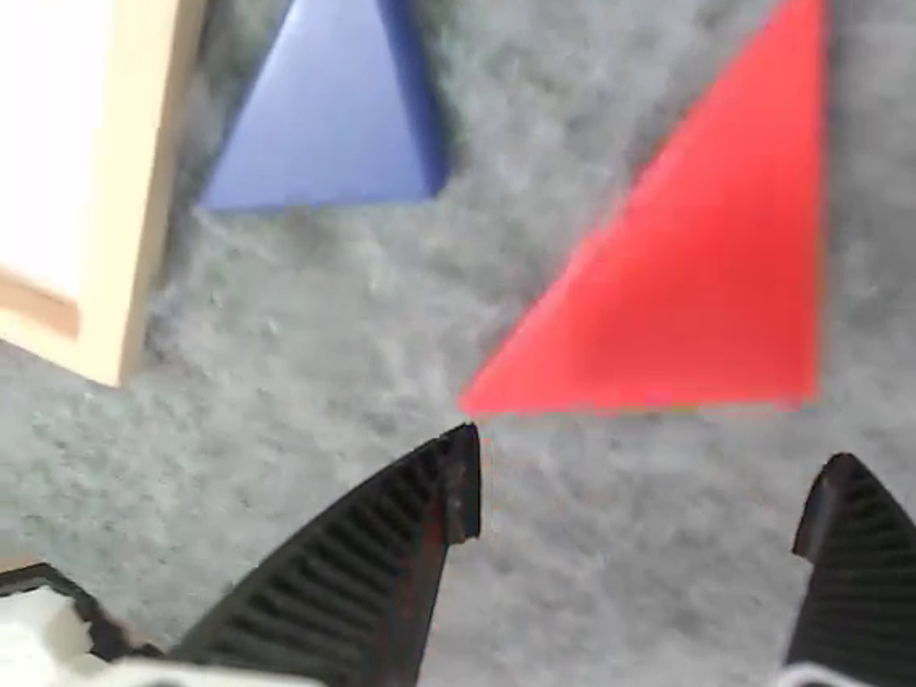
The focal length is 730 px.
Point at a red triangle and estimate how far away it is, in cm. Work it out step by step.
Pixel: (684, 306)
Endpoints: (636, 191), (816, 338)
Size in pixels = √((816 − 636)² + (338 − 191)²) = 232 px
Real size ≈ 4.2 cm
Depth = focal length × real size ÷ size in pixels = 730 × 4.2 ÷ 232 = 13.2 cm
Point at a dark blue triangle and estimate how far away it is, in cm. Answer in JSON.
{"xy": [340, 123], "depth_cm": 12.2}
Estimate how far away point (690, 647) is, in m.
0.195
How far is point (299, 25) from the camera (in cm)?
11.3
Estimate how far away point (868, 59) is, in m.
0.110
